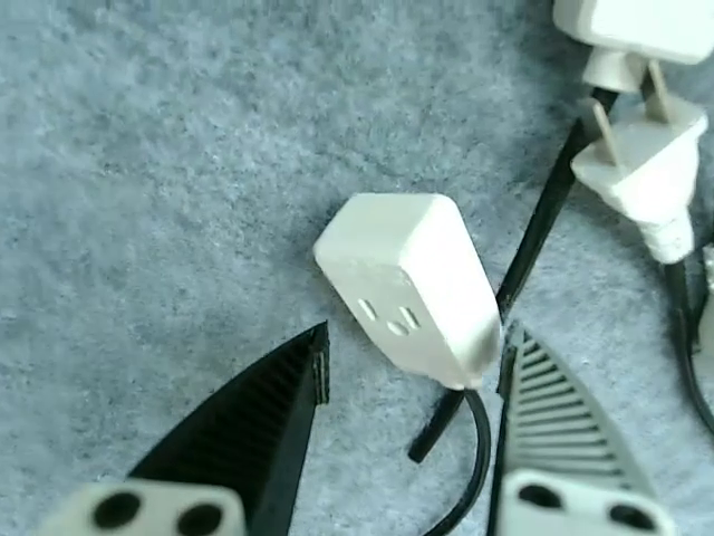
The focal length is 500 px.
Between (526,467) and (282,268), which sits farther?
(282,268)

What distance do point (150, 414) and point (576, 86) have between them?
0.511ft

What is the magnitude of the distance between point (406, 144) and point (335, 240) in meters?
0.029

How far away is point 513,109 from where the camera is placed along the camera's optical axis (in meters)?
0.114

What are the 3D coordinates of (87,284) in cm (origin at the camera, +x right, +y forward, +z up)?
(-7.5, 14.1, -0.4)

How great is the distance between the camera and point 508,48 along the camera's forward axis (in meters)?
0.108

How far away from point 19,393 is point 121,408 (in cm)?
3.2

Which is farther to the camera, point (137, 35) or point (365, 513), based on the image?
point (365, 513)

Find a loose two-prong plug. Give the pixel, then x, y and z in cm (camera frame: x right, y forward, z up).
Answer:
(642, 168), at (5.6, 10.0, 2.0)

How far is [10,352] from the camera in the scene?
153 mm

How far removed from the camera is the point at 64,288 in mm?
141

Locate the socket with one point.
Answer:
(407,285)

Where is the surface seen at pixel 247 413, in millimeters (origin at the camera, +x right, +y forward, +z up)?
(-21, 98, -28)

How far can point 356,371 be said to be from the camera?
156 millimetres

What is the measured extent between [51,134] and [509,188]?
4.35 inches

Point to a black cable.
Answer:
[541,223]

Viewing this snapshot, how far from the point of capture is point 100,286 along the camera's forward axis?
141mm

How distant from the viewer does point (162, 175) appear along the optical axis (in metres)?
0.125

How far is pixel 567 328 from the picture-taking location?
0.145m
